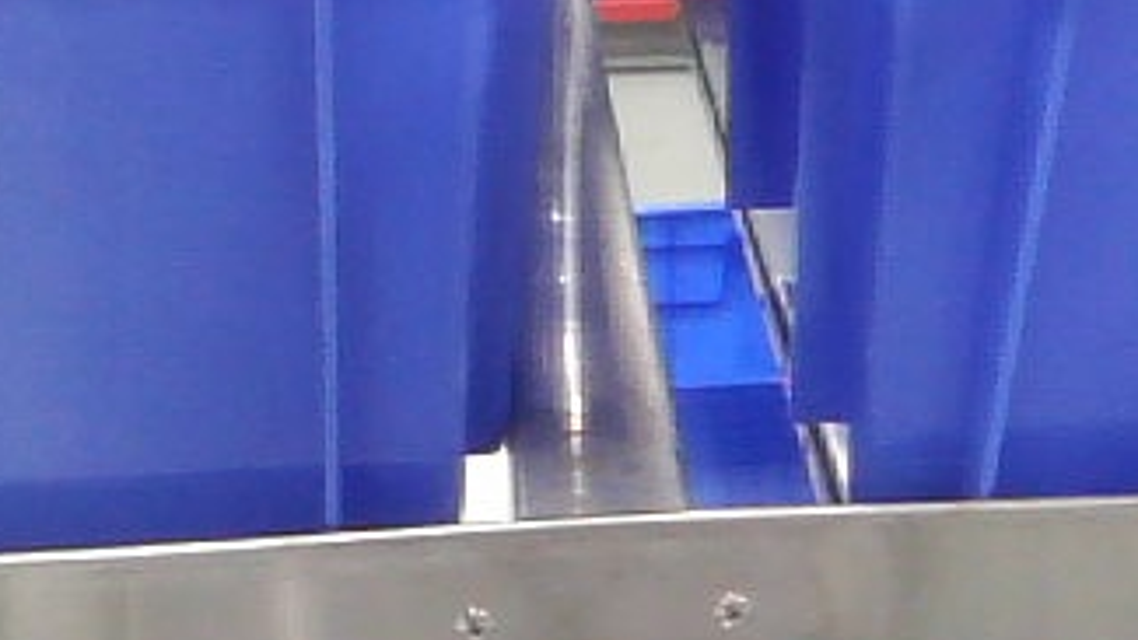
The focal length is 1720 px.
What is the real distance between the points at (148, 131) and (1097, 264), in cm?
19.3
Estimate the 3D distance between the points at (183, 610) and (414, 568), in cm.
5.0
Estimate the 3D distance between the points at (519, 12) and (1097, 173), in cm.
12.1
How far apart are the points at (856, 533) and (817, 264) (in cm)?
6.0
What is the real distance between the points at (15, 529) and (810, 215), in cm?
18.6
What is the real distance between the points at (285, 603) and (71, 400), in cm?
6.3
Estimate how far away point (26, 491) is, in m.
0.37
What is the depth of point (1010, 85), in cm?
33.0
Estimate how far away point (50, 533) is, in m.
0.37
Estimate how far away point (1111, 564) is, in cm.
38.6
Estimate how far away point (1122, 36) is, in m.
0.33
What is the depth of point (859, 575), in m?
0.38
